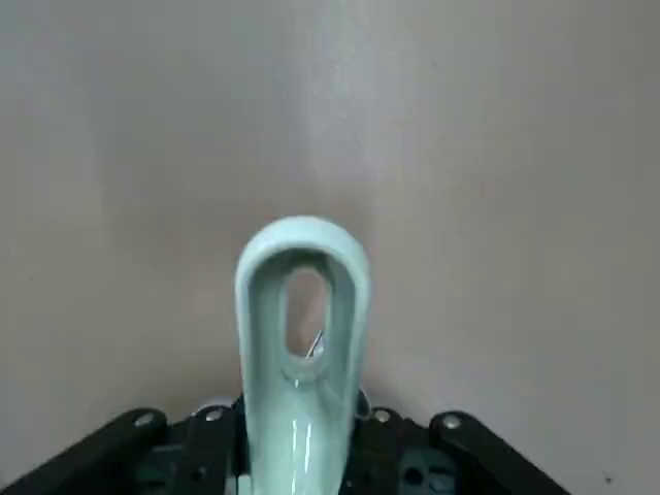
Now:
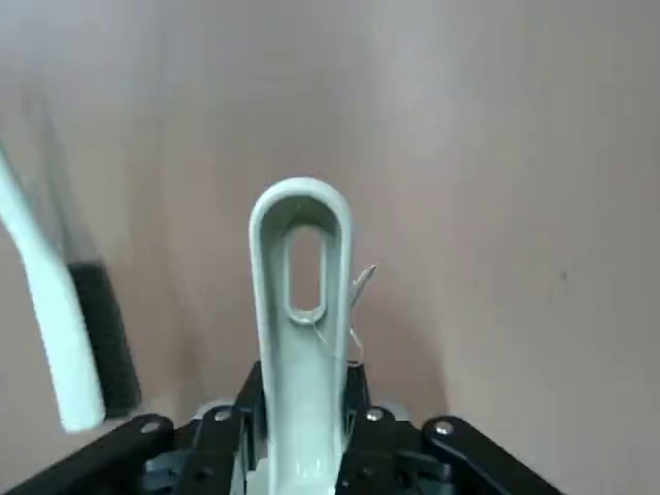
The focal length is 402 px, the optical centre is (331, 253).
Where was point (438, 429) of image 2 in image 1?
on the gripper
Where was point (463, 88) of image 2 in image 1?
[477, 192]
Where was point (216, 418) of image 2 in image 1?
on the gripper
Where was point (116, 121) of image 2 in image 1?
out of view
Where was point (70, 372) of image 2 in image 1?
out of view
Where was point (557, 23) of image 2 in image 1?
[612, 93]
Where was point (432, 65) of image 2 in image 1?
[428, 154]
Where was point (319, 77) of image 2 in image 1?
[242, 171]
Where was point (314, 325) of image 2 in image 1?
moved
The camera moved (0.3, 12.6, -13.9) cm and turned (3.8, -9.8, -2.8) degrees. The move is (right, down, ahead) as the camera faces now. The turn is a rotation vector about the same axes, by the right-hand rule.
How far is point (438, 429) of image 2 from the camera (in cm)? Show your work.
In image 1: it moves with the camera, so can't triangulate
Estimated depth ≈ 10.1 cm
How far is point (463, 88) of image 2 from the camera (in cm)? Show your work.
In image 1: (477, 192)
Lens distortion: small
With the camera's turn undone = (477, 192) rotated by (-3.8, 9.8, 2.8) degrees = (562, 225)
Disparity in y = 225 − 88 = 137 px
Pixels from centre = 225 − 253 = -28 px
Depth = (focal length × move down − pixels from centre × move ahead) / disparity = (402 × 12.6 − (-28) × (-13.9)) / 137 = (5065.2 − 389.2) / 137 = 4676 / 137 = 34.1 cm
